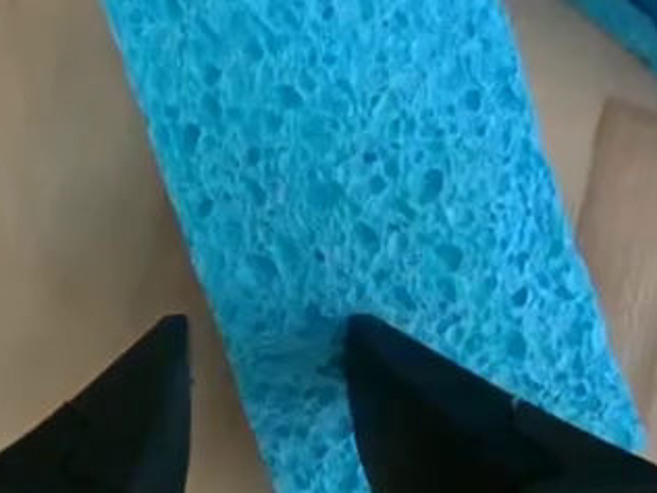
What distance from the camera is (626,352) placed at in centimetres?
13.6

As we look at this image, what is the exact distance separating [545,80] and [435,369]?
69mm

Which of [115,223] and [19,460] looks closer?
[19,460]

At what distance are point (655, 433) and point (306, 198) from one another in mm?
83

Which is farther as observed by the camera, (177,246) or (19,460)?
(177,246)

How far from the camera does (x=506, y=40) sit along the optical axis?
0.379 feet

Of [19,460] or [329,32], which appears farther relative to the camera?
[329,32]

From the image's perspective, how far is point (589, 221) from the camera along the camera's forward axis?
13.4cm

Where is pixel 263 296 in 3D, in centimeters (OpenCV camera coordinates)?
(-1.1, 0.8, 10.8)

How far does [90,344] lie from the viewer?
0.114 meters

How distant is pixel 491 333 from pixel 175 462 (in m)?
0.057

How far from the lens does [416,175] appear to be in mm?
112

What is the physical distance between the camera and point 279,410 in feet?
0.360

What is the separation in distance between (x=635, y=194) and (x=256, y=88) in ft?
0.248

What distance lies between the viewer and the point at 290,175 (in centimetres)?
10.8

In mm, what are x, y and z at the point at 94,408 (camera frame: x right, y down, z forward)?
(-25, 18, 71)

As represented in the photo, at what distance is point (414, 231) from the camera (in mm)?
113

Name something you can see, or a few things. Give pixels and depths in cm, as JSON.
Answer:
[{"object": "light blue sponge", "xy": [373, 221], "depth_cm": 11.1}]
